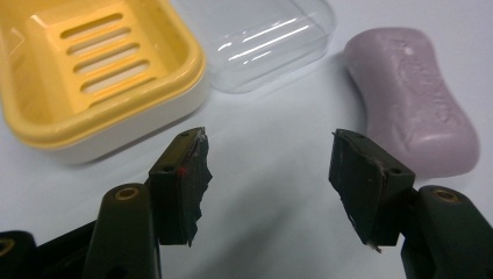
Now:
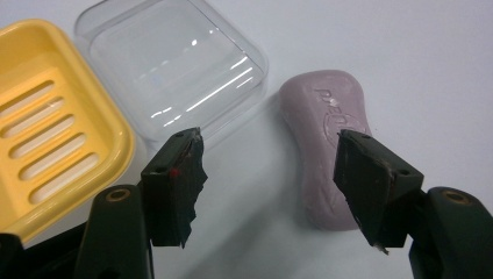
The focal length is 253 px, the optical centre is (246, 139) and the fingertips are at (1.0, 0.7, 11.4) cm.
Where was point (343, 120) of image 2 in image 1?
[419, 67]
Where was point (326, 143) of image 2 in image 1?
[402, 86]
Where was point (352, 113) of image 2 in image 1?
[428, 62]
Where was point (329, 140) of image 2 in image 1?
[404, 83]
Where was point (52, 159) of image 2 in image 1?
[114, 80]
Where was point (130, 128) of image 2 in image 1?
[203, 48]
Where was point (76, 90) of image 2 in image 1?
[144, 22]
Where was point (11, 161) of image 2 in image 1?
[74, 75]
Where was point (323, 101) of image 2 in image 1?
[398, 49]
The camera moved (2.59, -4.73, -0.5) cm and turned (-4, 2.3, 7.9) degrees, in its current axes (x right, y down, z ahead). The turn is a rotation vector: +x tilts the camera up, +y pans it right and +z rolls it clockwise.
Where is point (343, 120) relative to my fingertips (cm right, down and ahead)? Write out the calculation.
Match in image 1: (419, 67)
Lens distortion: small
Without the rotation = (419, 67) rotated by (4, -2.3, -7.9) degrees = (396, 27)
Disparity in y = 27 − 120 = -93 px
Pixels from centre = 27 − 139 = -112 px
Depth = (focal length × move down − pixels from centre × move ahead) / disparity = (253 × (-4.73) − (-112) × (-0.5)) / (-93) = (-1196.69 − 56) / (-93) = -1252.69 / (-93) = 13.5 cm
Right of the camera = (x − centre x) × depth / focal length = (343 − 246) × 13.5 / 253 = 5.2 cm
Down from the camera = (y − centre y) × depth / focal length = (120 − 139) × 13.5 / 253 = -1.0 cm
Offset = (right, down, depth) − fingertips = (5.2, -1.0, 13.5) − (1.0, 0.7, 11.4) = (4.2, -1.7, 2.1) cm
Would closing now pinch that exact spot? no
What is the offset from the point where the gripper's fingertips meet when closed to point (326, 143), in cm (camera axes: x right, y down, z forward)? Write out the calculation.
Match in image 1: (402, 86)
Lens distortion: small
Without the rotation = (402, 86) rotated by (4, -2.3, -7.9) degrees = (381, 48)
Disparity in y = 48 − 143 = -95 px
Pixels from centre = 48 − 139 = -91 px
Depth = (focal length × move down − pixels from centre × move ahead) / disparity = (253 × (-4.73) − (-91) × (-0.5)) / (-95) = (-1196.69 − 45.5) / (-95) = -1242.19 / (-95) = 13.1 cm
Right of the camera = (x − centre x) × depth / focal length = (326 − 246) × 13.1 / 253 = 4.1 cm
Down from the camera = (y − centre y) × depth / focal length = (143 − 139) × 13.1 / 253 = 0.2 cm
Offset = (right, down, depth) − fingertips = (4.1, 0.2, 13.1) − (1.0, 0.7, 11.4) = (3.1, -0.5, 1.7) cm
Would closing now pinch that exact spot? no
